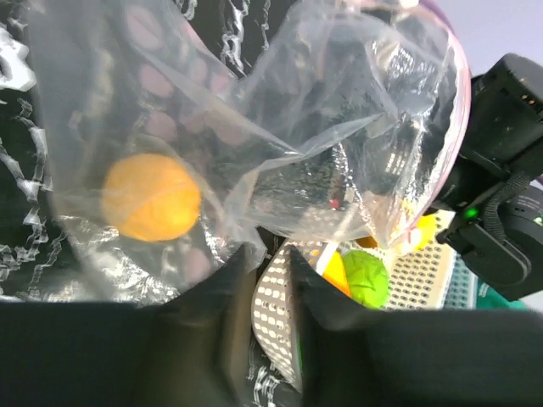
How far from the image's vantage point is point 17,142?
0.658 feet

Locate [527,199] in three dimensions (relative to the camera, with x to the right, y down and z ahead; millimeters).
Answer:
(195, -5, 250)

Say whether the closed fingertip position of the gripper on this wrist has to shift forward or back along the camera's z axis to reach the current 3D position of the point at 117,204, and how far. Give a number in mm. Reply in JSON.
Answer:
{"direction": "forward", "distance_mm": 85}

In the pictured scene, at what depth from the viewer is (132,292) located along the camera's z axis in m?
0.246

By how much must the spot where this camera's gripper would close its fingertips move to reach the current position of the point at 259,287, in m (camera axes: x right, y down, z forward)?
(-0.011, 0.056, 0.157)

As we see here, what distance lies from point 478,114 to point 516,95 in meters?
0.022

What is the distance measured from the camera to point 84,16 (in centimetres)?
23.0

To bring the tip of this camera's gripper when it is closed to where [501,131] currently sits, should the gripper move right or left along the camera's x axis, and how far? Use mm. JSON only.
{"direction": "right", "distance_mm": 148}

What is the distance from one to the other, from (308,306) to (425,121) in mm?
142

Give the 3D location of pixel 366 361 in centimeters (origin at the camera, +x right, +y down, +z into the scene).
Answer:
(1.0, 1.7, 3.6)

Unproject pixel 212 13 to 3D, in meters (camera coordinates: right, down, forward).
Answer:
(-0.056, -0.181, 0.307)

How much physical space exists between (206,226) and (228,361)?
0.698 feet

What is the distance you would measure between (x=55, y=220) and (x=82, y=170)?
0.038 meters

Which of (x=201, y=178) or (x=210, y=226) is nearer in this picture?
(x=201, y=178)

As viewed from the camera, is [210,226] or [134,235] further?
[210,226]

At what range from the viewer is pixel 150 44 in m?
0.263

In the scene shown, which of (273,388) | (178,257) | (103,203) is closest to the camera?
(103,203)

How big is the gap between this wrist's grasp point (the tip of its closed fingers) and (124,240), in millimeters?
143

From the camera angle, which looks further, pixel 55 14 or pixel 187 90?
pixel 187 90

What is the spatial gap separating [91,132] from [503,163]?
0.942ft

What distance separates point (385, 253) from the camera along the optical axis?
50.8cm

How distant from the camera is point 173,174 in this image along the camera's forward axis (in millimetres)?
237

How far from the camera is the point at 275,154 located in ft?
0.686

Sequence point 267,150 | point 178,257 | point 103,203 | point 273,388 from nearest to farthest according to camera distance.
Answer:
point 267,150 < point 103,203 < point 178,257 < point 273,388

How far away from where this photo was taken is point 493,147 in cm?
21.7

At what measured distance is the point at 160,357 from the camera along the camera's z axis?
1.70 inches
